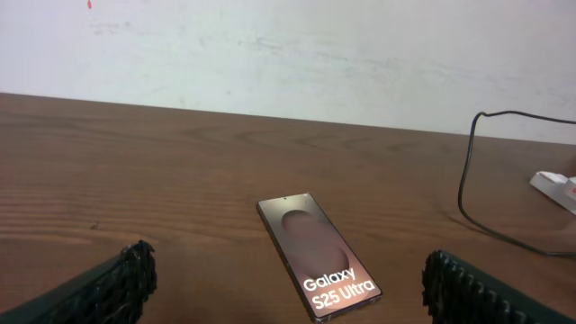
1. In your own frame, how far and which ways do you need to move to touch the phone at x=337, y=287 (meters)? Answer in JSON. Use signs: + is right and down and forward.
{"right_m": 0.045, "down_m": 0.157, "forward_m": 0.126}
